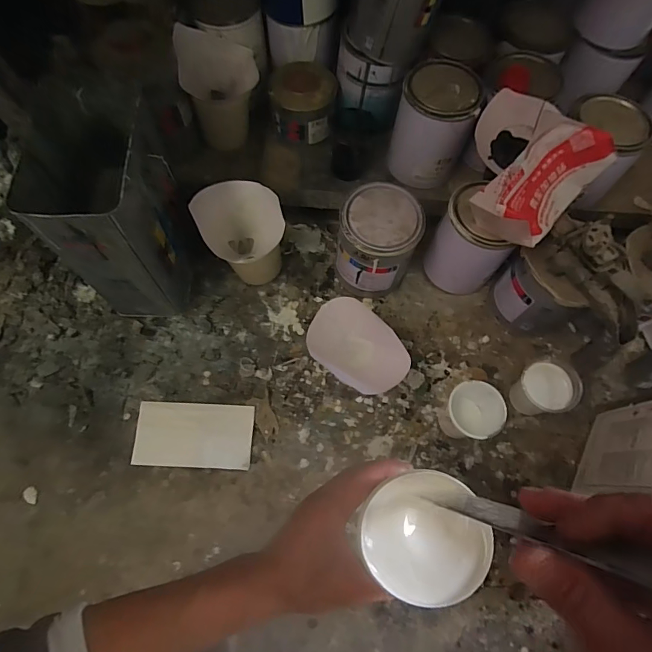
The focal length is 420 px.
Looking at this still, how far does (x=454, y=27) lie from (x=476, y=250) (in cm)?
31.5

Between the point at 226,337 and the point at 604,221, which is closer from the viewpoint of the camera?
the point at 604,221

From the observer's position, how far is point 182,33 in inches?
22.56

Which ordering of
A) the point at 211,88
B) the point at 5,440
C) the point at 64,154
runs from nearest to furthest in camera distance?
the point at 64,154
the point at 5,440
the point at 211,88

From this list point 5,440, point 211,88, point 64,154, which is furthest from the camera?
point 211,88

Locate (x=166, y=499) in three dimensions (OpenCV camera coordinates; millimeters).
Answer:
(-202, 220, 533)

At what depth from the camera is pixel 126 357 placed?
1.942ft

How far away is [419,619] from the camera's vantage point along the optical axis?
498 millimetres

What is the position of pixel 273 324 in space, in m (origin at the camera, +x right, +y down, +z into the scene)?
(-0.078, -0.002, 0.623)

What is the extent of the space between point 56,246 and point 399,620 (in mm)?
563

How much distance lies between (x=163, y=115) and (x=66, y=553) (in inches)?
22.70

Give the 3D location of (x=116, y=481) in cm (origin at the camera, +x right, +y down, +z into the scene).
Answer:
(-26.7, 19.9, 53.8)

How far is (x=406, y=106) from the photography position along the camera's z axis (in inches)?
21.85

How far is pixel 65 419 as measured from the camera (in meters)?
0.559

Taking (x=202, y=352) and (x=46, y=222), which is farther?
(x=202, y=352)

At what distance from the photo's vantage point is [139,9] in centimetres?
55.4

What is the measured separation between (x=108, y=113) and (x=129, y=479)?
0.447m

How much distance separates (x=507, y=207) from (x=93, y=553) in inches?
24.96

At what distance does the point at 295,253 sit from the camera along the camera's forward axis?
66.1 centimetres

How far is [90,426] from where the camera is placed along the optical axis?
21.91 inches

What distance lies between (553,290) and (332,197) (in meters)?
0.325

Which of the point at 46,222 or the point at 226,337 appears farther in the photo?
the point at 226,337

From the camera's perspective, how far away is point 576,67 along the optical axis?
61.7 centimetres
